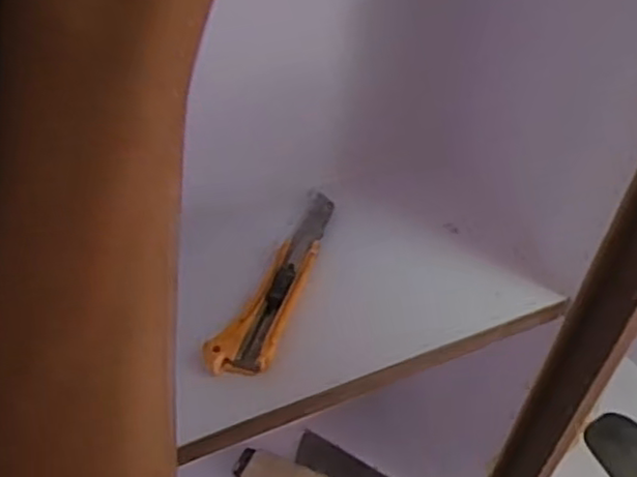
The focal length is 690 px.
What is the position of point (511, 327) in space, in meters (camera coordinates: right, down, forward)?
(0.141, 0.065, 0.497)

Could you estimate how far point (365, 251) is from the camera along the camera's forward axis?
0.563 meters

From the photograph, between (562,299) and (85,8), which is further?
(562,299)

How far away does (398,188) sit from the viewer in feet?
1.862

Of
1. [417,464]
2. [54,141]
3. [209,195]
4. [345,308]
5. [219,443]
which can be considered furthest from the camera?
[417,464]

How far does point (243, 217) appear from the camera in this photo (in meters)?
0.524

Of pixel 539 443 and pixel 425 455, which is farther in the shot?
pixel 425 455

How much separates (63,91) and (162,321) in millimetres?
68

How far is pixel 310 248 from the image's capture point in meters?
0.520

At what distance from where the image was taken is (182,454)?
0.404m

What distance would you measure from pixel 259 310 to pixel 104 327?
0.966ft

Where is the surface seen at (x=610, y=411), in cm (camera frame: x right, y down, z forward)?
(38.3, 22.7, 88.1)

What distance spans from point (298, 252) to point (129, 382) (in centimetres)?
33.7

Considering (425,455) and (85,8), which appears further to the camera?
(425,455)

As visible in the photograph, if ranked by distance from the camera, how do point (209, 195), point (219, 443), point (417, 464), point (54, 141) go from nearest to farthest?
point (54, 141)
point (219, 443)
point (209, 195)
point (417, 464)

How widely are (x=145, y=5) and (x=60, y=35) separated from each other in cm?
2.1

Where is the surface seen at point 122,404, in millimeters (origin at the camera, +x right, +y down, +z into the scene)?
(-53, 45, 188)

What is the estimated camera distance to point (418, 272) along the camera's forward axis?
0.563 metres

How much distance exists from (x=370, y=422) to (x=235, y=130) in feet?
1.458

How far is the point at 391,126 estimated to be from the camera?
1.843ft

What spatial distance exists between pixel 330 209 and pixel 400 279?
0.265ft

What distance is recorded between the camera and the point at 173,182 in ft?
0.645

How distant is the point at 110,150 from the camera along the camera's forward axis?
17.8 cm
